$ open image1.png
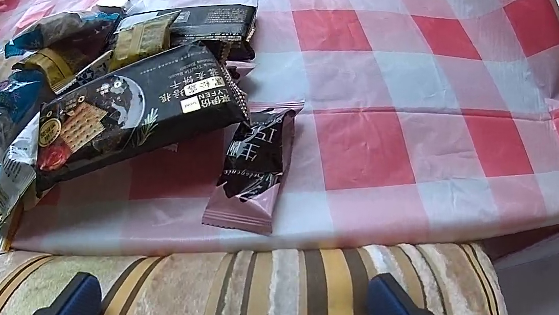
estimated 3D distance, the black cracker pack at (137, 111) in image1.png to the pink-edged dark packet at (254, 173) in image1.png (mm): 70
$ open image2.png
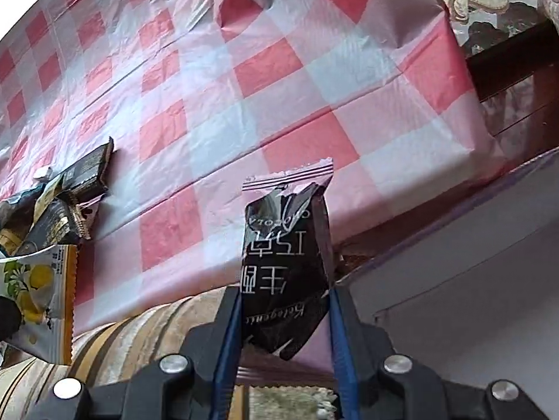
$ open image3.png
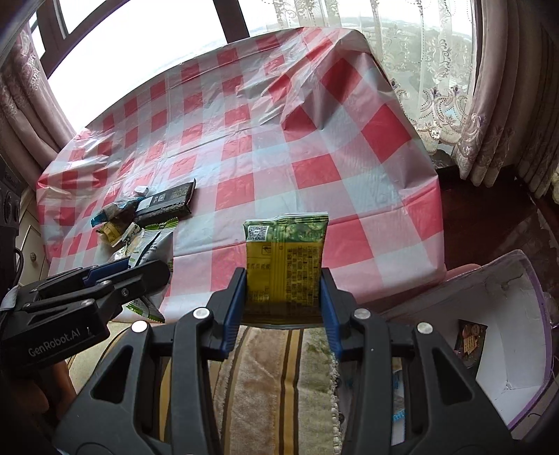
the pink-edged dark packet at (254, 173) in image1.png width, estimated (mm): 33
